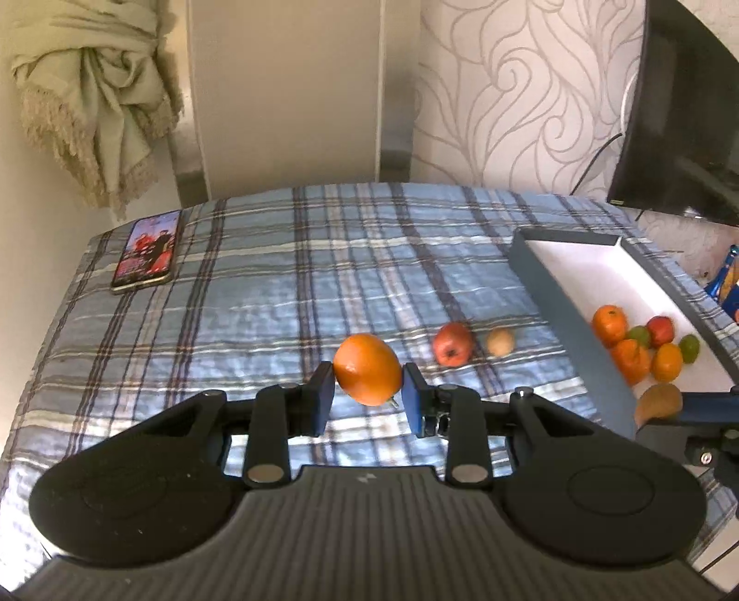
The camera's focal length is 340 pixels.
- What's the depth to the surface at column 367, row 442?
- 0.20 metres
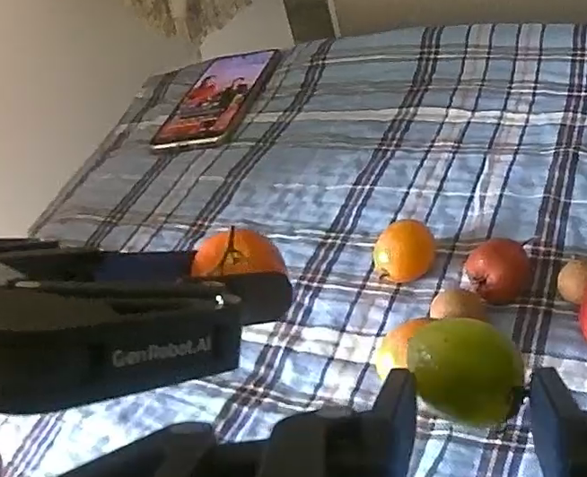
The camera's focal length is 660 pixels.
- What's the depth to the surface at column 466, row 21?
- 0.63 metres
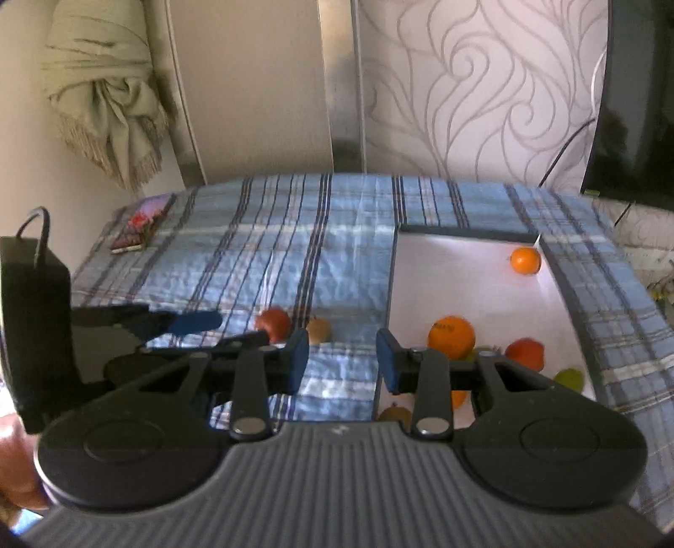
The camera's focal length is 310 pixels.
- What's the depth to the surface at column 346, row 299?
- 0.31 metres
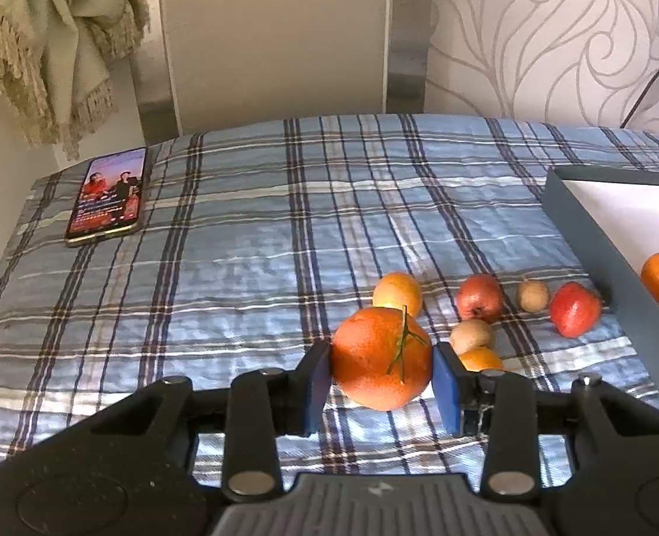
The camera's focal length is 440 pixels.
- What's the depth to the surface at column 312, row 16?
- 0.48 metres
